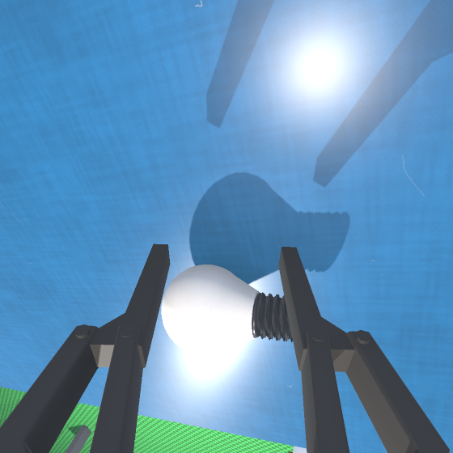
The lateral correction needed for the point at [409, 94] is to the right.
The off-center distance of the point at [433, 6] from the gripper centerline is 7 cm right.
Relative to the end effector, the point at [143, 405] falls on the left.
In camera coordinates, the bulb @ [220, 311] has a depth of 17 cm.
